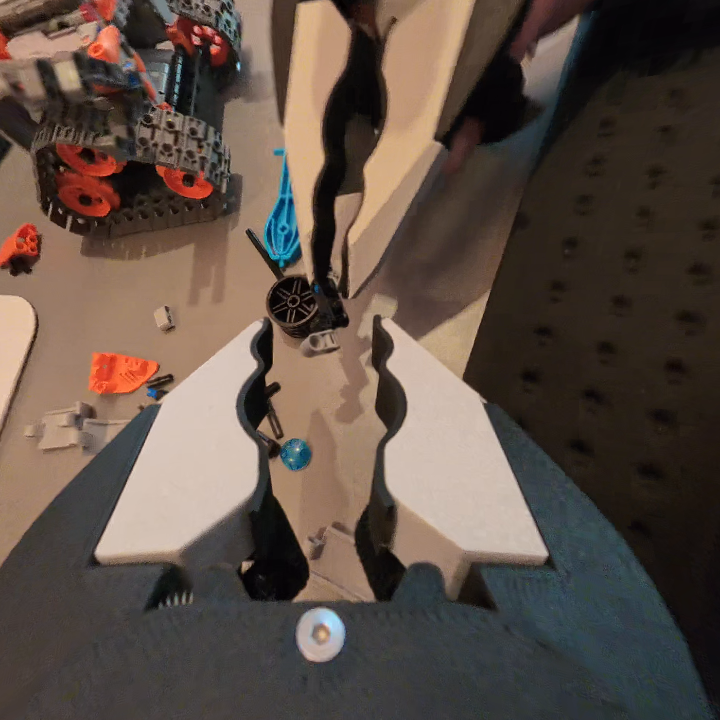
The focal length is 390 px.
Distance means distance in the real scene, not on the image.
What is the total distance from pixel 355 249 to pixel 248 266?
11.4cm

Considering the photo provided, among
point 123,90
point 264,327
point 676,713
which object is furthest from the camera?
point 123,90

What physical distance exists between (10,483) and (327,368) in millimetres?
215

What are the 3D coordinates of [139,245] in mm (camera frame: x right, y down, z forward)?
(-156, -80, 261)

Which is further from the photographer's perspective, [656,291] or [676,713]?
[656,291]

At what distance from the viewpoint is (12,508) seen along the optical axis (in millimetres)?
220

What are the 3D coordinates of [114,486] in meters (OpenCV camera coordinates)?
(-0.046, 0.023, 0.068)

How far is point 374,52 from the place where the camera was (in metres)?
0.15

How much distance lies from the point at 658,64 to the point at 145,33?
0.949 feet

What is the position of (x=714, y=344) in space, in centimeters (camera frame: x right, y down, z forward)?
(13.7, -0.6, 16.8)

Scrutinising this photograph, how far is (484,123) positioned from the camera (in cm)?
15.8

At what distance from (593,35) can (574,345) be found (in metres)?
0.17

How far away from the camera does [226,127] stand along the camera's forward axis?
277 mm

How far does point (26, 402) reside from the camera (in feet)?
0.79

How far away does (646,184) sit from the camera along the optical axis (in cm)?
19.0

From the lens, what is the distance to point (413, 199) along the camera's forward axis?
0.474 feet

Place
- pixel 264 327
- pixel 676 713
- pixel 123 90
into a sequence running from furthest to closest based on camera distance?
pixel 123 90 → pixel 264 327 → pixel 676 713

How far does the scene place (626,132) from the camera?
198 mm

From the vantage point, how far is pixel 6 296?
26.6cm

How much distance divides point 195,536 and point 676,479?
6.81 inches

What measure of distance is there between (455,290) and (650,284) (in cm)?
8.0

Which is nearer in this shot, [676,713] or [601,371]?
[676,713]
